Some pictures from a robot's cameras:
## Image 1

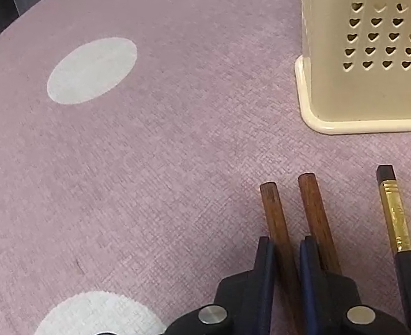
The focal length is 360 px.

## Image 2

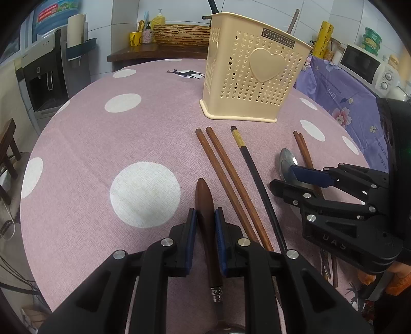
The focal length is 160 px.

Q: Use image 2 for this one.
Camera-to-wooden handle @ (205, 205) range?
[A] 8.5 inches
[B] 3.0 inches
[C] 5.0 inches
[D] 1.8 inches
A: C
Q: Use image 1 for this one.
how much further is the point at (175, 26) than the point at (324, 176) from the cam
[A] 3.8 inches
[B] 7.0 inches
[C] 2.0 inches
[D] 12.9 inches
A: A
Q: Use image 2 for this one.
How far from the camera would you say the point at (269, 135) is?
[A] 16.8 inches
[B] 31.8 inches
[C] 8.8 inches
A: C
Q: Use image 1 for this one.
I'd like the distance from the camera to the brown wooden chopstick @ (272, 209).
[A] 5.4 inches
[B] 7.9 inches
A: A
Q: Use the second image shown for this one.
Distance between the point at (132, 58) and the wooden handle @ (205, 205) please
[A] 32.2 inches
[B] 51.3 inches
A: A
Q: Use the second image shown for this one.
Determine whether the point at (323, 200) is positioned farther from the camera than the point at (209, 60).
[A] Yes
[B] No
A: B
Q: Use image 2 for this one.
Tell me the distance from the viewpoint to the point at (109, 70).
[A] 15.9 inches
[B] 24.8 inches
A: B
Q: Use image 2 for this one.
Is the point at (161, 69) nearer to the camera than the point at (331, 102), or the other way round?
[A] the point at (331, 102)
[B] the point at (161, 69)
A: B
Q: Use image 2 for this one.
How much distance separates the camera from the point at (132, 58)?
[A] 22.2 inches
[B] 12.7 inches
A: A
